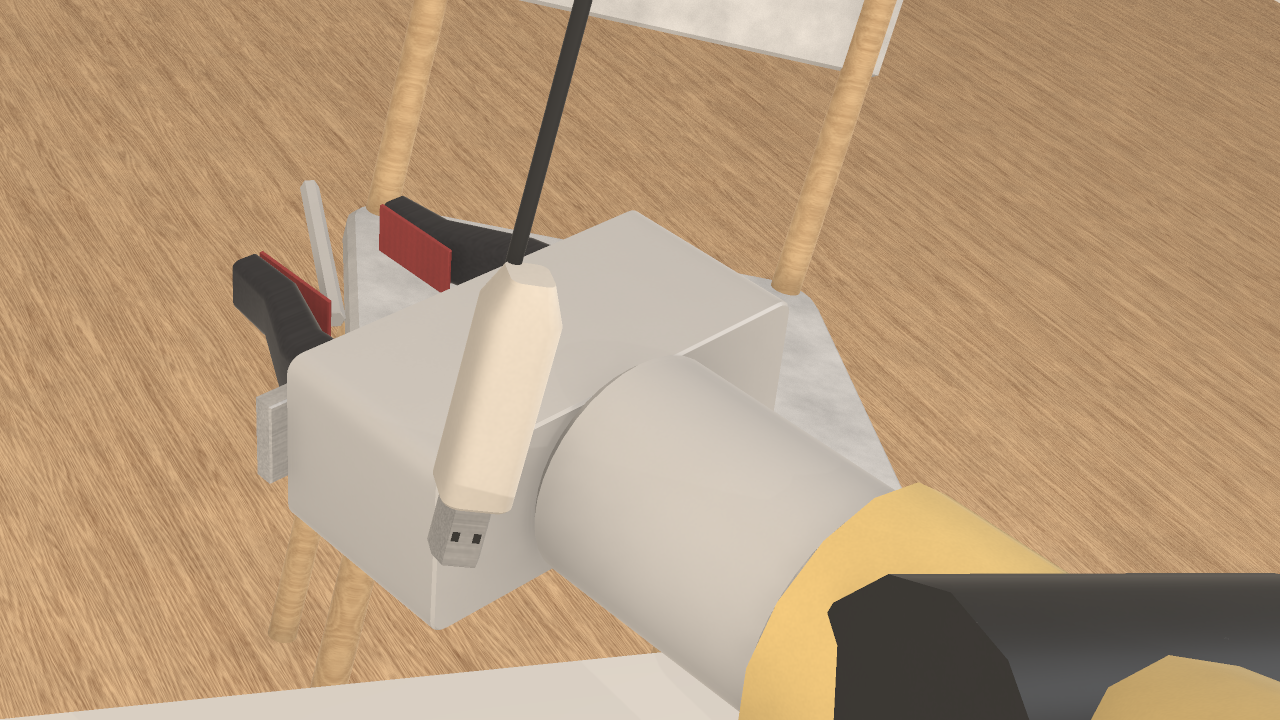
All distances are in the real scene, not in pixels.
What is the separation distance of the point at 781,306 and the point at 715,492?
3.26 inches

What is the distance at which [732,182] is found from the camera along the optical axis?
3.557 metres

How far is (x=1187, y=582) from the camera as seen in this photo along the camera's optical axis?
0.441 m

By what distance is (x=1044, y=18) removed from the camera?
17.061ft

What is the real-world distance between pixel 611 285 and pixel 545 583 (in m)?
1.766

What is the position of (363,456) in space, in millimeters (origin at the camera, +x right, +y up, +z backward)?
(-64, -22, -488)

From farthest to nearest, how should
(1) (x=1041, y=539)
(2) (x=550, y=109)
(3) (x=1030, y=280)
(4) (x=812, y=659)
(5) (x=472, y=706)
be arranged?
(3) (x=1030, y=280) → (1) (x=1041, y=539) → (5) (x=472, y=706) → (4) (x=812, y=659) → (2) (x=550, y=109)

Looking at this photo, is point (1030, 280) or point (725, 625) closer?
point (725, 625)

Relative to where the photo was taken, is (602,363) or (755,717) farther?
(602,363)

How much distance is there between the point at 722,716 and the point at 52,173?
2234 mm

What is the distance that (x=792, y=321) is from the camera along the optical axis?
1900mm

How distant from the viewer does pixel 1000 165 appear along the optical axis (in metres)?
4.040

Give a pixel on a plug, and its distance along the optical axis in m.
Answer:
(493, 408), 0.324 m

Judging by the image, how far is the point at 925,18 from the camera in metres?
4.887

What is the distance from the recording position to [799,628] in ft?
1.448

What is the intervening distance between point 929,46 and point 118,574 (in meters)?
2.976

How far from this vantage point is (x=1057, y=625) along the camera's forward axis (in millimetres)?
402

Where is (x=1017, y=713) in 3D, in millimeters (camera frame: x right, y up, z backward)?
(68, -64, -382)
